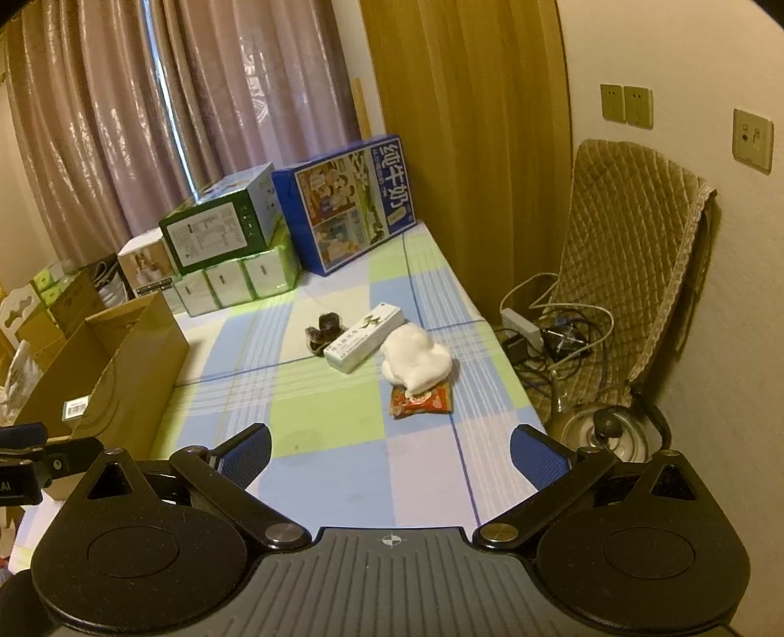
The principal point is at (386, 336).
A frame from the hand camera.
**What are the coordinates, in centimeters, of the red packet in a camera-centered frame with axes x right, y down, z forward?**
(5.5, 6.9, 41.0)

